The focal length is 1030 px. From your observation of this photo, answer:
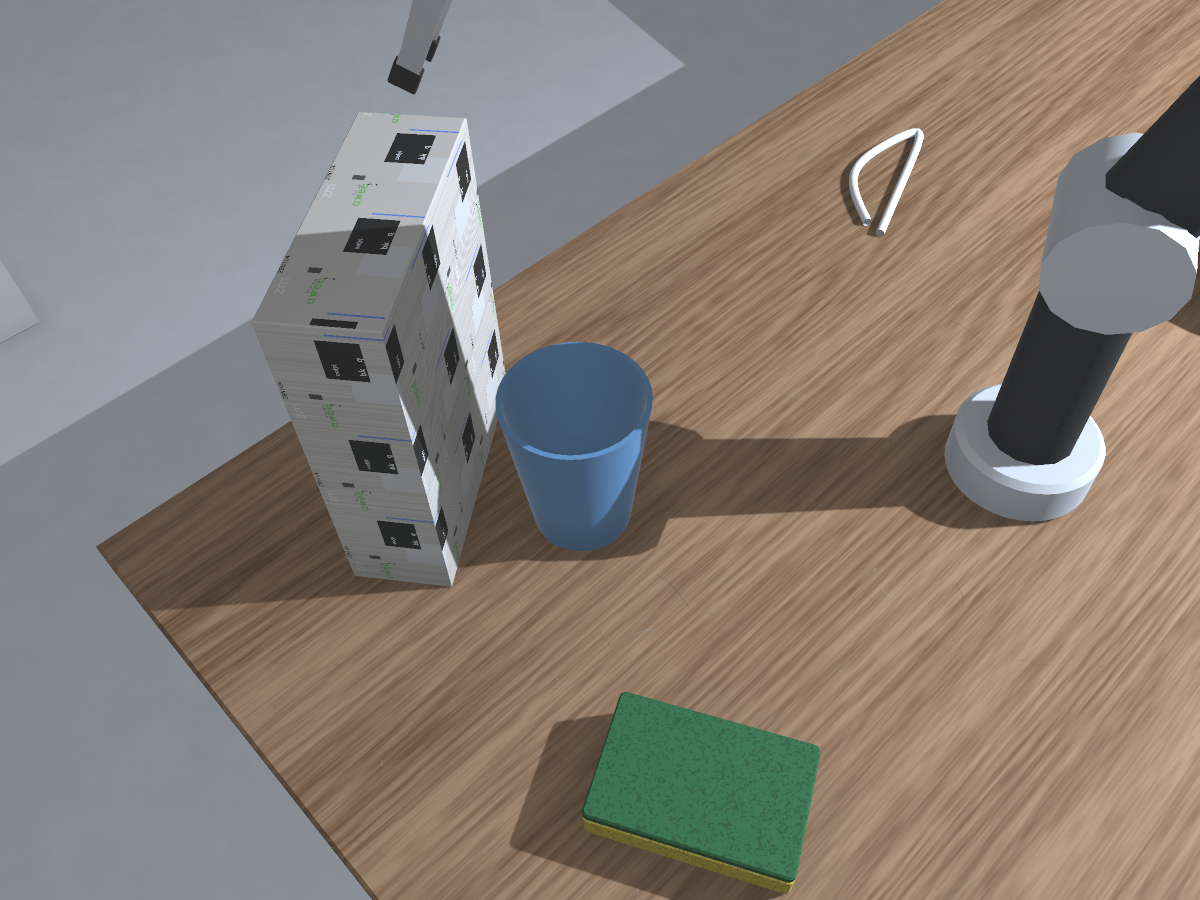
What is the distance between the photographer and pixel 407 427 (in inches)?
19.36

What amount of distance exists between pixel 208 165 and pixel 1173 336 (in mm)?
1963

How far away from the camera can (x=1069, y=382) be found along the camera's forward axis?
549 millimetres

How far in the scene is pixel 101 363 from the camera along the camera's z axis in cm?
181.0

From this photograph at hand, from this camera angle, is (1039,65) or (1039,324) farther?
(1039,65)

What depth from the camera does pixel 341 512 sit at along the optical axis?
1.835 feet

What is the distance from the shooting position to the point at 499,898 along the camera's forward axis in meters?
0.495

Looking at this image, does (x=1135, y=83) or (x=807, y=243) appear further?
(x=1135, y=83)

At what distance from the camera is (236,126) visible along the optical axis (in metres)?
2.251

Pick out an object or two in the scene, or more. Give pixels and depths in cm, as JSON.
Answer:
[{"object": "sponge", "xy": [703, 791], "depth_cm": 50.0}]

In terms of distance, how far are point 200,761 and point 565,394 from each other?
997 millimetres

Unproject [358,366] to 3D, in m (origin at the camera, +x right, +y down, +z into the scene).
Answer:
(-0.108, -0.037, 0.462)

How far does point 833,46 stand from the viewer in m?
2.373

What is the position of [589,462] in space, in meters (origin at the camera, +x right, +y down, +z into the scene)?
(-0.005, 0.006, 0.533)

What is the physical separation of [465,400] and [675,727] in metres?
0.217

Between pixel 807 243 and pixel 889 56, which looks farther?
pixel 889 56

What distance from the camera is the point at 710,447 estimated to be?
0.664m

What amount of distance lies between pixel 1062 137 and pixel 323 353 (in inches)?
26.77
